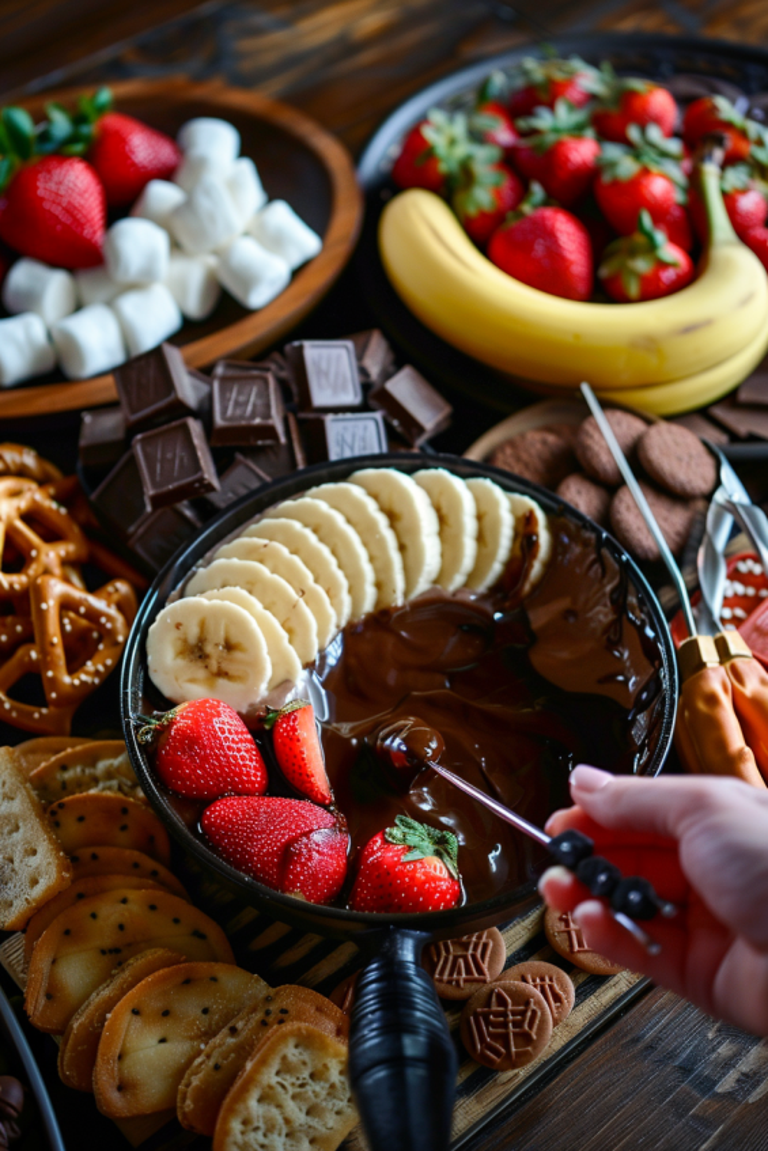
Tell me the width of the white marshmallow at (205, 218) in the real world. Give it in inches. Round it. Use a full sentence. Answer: For the white marshmallow at (205, 218), the width is 1 inch.
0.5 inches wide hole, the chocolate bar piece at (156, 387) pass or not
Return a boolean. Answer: false
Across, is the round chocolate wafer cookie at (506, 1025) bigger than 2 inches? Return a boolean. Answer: false
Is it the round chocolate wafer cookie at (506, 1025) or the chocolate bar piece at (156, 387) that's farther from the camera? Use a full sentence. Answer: Comparing the chocolate bar piece at (156, 387) and the round chocolate wafer cookie at (506, 1025), the more distant object is the chocolate bar piece.
